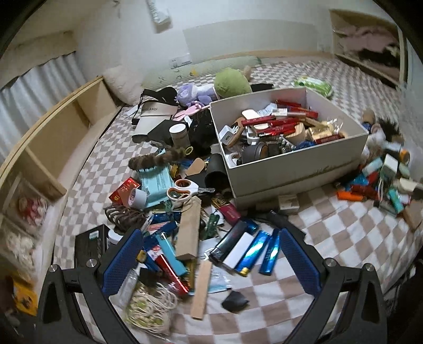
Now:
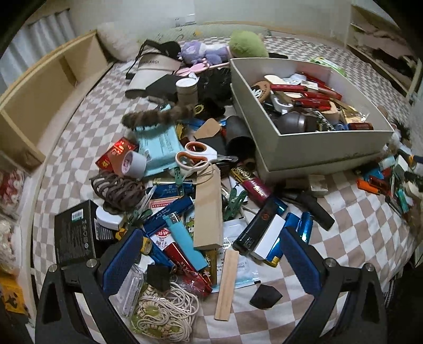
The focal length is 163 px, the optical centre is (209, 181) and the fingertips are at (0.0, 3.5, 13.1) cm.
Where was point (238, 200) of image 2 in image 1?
[213, 222]
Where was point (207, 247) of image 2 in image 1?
[184, 257]
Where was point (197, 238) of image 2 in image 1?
[178, 250]
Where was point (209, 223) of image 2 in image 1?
[186, 239]
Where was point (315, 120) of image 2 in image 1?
[277, 145]
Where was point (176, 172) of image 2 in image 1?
[168, 203]
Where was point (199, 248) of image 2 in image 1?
[180, 258]
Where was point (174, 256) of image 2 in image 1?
[161, 263]
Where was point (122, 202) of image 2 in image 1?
[127, 225]
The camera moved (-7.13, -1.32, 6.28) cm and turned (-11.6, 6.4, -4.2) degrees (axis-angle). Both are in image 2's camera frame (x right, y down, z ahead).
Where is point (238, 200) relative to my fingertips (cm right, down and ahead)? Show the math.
Match in image 1: (213, 222)
Lens distortion: small
With the camera's turn undone = (213, 222) rotated by (11.6, -6.4, 4.2) degrees = (193, 188)
Shift in x = 193 - 238 = -45 px
Pixels from centre = 193 - 209 = -16 px
Depth = (focal length × move right - pixels from centre × move ahead) / shift = (163 × (-7.13) - (-16) × 6.28) / (-45) = (-1162.19 - (-100.48)) / (-45) = -1061.71 / (-45) = 23.6 cm
Right of the camera = (x - centre x) × depth / focal length = (238 - 209) × 23.6 / 163 = 4.2 cm
Down from the camera = (y - centre y) × depth / focal length = (200 - 181) × 23.6 / 163 = 2.8 cm
Offset = (right, down, depth) - fingertips = (4.2, 2.8, 23.6) - (0.0, 3.5, 13.1) = (4.2, -0.7, 10.5) cm
Between the fingers? no
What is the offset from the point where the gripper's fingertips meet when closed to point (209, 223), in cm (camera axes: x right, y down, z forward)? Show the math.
Match in image 1: (186, 239)
Lens distortion: small
With the camera's turn undone = (186, 239) rotated by (11.6, -6.4, 4.2) degrees = (166, 202)
Shift in x = 166 - 209 = -43 px
Pixels from centre = 166 - 209 = -43 px
Depth = (focal length × move right - pixels from centre × move ahead) / shift = (163 × (-7.13) - (-43) × 6.28) / (-43) = (-1162.19 - (-270.04)) / (-43) = -892.15 / (-43) = 20.7 cm
Right of the camera = (x - centre x) × depth / focal length = (209 - 209) × 20.7 / 163 = 0.0 cm
Down from the camera = (y - centre y) × depth / focal length = (223 - 181) × 20.7 / 163 = 5.3 cm
Offset = (right, down, depth) - fingertips = (0.0, 5.3, 20.7) - (0.0, 3.5, 13.1) = (0.0, 1.8, 7.6) cm
Between the fingers? no
